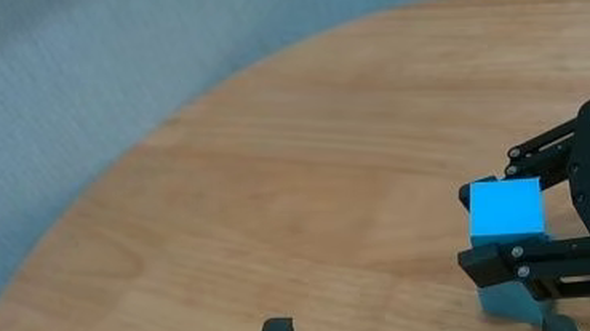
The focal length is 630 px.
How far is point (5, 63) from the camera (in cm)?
42.4
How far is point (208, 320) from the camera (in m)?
0.348
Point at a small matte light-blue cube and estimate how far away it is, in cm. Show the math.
Position in the image: (507, 211)
Opposite edges: (470, 214), (542, 209)
Size in pixels = √((542 − 470)² + (214 − 209)²) = 72 px
Physical size ≈ 3.0 cm
Distance = focal length × physical size / size in pixels = 630 × 3.0 / 72 = 26.2 cm
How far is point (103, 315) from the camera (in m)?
0.373
